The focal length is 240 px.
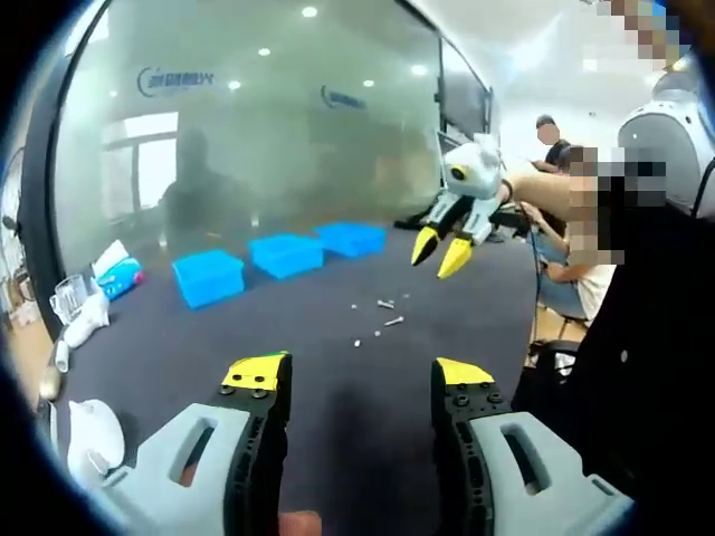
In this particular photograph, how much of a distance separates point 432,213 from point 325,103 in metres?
0.676

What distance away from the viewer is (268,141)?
61.7cm

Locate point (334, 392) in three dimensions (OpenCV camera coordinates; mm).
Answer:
(-27, 119, 187)

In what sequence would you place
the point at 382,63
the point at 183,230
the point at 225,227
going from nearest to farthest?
the point at 183,230
the point at 225,227
the point at 382,63

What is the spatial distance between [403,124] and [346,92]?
401 millimetres

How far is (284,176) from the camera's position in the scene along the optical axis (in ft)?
2.272

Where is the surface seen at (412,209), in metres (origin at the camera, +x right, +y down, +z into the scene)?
(0.268, -0.277, 1.282)

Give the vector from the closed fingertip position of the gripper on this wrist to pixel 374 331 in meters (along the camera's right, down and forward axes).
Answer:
(0.015, 0.038, 0.157)

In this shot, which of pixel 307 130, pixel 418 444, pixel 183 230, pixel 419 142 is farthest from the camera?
pixel 419 142

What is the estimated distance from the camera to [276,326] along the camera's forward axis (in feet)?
0.935

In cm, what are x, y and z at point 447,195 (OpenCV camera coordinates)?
(12.6, -9.6, 33.6)

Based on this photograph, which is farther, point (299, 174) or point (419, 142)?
point (419, 142)

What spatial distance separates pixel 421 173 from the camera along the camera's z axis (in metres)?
1.275

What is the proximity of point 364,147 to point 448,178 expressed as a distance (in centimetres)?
71.8

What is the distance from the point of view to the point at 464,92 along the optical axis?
0.762 meters

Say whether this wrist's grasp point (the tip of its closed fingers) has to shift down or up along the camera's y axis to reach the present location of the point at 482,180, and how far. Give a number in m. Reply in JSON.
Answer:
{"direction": "up", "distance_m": 0.151}

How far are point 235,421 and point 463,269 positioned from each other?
49.2 cm

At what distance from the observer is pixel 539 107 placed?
1654 mm

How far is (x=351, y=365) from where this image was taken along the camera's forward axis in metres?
0.223

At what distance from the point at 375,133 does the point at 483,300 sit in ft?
2.859

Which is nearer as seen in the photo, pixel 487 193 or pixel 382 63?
pixel 487 193

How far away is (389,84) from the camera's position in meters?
0.919

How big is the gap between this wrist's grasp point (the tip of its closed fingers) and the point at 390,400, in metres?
0.093

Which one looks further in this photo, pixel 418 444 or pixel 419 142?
pixel 419 142

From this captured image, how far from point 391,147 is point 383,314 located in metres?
0.944

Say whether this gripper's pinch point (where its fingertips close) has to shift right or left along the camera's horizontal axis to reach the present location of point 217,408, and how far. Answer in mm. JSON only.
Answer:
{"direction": "left", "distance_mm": 47}

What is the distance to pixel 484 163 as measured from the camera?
10.16 inches
